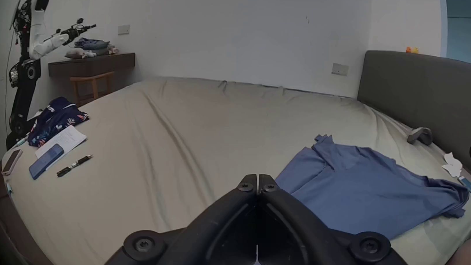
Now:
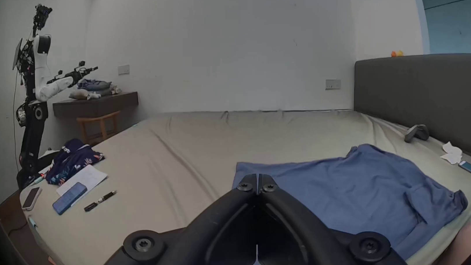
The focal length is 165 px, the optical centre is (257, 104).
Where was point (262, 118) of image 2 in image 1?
[262, 92]
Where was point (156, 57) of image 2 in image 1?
[158, 19]
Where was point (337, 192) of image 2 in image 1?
[336, 186]
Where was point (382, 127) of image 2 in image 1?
[385, 123]
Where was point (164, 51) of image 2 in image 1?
[167, 12]
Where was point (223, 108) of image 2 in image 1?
[222, 77]
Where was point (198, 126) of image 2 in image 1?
[193, 93]
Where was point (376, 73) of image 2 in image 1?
[387, 67]
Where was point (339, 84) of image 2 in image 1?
[347, 70]
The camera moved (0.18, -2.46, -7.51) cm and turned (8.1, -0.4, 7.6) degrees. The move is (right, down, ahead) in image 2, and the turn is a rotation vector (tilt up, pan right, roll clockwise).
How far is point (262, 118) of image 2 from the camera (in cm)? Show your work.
Match in image 1: (262, 92)
Lens distortion: small
Without the rotation = (262, 92) rotated by (-8.1, 0.4, -7.6) degrees = (263, 115)
Shift in y = 115 - 118 = -3 px, too small to triangulate
Depth ~ 127.9 cm
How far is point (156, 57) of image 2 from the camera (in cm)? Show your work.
Match in image 1: (158, 19)
Lens distortion: too large to triangulate
Depth ~ 139.5 cm
